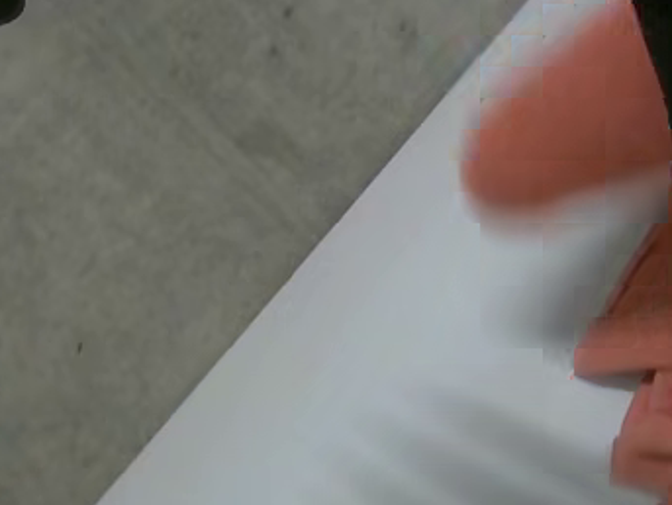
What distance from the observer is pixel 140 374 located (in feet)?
2.18

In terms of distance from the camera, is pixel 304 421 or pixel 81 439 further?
pixel 81 439

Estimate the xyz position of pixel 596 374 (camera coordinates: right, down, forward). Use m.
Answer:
(0.106, 0.050, 0.324)

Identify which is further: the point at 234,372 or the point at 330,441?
the point at 234,372

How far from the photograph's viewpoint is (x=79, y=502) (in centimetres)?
65.2

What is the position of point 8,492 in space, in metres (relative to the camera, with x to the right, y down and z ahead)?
(-0.269, 0.197, 0.629)

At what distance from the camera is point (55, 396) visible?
2.096ft

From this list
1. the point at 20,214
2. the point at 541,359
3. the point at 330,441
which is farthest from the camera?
the point at 20,214

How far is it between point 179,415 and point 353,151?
0.29 metres

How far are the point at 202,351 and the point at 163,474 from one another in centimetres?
12.4

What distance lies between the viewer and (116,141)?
0.64 meters

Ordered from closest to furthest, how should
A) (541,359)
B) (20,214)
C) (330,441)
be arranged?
1. (541,359)
2. (330,441)
3. (20,214)

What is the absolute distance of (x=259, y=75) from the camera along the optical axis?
69.0 cm

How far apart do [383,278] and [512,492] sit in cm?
24.7

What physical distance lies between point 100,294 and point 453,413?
373mm

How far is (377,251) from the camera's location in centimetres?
59.5

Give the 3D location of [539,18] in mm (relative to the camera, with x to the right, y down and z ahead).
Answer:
(190, -220, 717)

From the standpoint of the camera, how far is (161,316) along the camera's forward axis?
0.67 metres

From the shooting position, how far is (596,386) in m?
0.32

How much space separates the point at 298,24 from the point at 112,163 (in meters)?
0.21

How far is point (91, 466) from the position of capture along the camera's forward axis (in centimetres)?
65.4

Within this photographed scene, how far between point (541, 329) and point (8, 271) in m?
0.44

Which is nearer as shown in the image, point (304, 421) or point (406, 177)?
point (304, 421)
